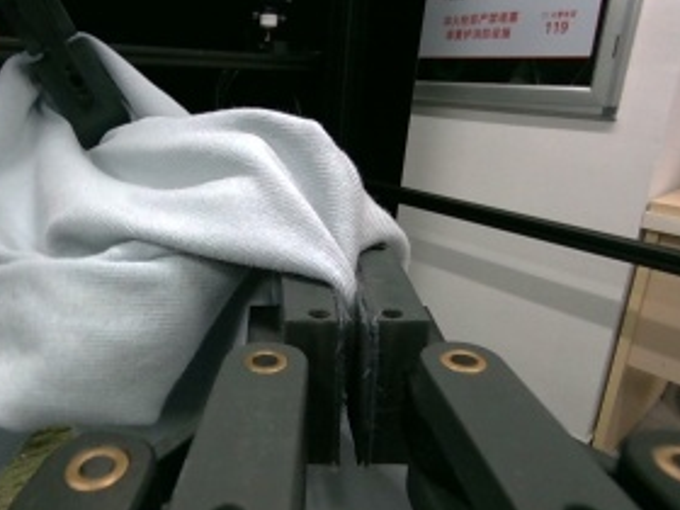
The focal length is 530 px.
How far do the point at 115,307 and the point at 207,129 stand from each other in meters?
0.059

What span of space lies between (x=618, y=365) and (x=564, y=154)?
0.569m

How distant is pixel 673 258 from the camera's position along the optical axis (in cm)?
102.3

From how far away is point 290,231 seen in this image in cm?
11.0

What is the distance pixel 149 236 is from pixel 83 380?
36mm

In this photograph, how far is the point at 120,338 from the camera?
0.117 meters

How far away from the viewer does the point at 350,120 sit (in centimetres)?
146.6

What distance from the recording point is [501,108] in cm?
149.9

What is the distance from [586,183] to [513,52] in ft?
1.313

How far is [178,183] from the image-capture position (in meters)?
0.146

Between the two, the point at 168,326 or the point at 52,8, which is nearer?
the point at 168,326

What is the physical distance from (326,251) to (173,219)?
41mm

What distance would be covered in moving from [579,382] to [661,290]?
0.330m

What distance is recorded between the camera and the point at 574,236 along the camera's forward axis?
113.9 centimetres

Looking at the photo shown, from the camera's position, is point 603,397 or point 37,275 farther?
point 603,397

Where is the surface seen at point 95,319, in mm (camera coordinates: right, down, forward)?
(-56, 15, 116)

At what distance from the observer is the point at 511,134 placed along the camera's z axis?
1.493 meters

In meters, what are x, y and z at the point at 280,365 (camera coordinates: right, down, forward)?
(-0.008, 0.015, 0.071)

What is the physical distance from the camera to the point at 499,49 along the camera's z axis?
4.858 ft

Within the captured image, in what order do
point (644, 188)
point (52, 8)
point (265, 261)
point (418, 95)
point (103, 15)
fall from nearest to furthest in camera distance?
point (265, 261) < point (52, 8) < point (103, 15) < point (644, 188) < point (418, 95)

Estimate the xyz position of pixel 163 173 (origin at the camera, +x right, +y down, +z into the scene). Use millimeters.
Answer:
(-52, -24, 150)

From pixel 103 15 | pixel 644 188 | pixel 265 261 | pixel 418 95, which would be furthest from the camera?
pixel 418 95

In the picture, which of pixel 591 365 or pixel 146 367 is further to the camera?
pixel 591 365
